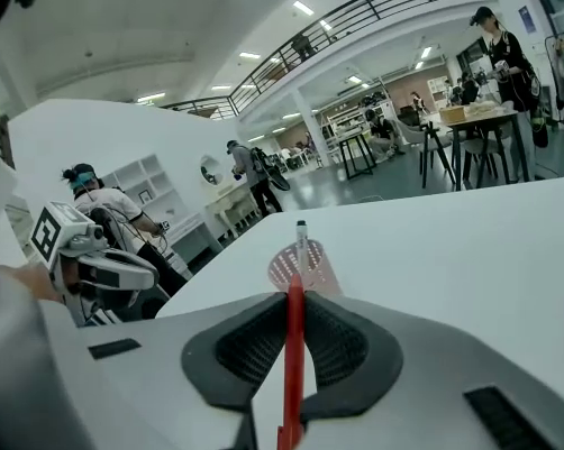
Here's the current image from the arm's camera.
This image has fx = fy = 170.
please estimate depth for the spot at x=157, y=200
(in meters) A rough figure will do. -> 2.3 metres
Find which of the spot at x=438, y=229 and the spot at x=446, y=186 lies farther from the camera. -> The spot at x=446, y=186
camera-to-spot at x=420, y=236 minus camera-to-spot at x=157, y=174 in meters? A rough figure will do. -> -2.0 metres
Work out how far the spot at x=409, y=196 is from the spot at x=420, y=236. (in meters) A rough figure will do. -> 1.7 metres
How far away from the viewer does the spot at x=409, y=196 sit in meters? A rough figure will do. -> 1.6 metres
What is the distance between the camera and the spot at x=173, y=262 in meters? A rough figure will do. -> 2.0 metres
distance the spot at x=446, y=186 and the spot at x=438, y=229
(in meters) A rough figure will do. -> 1.8 metres
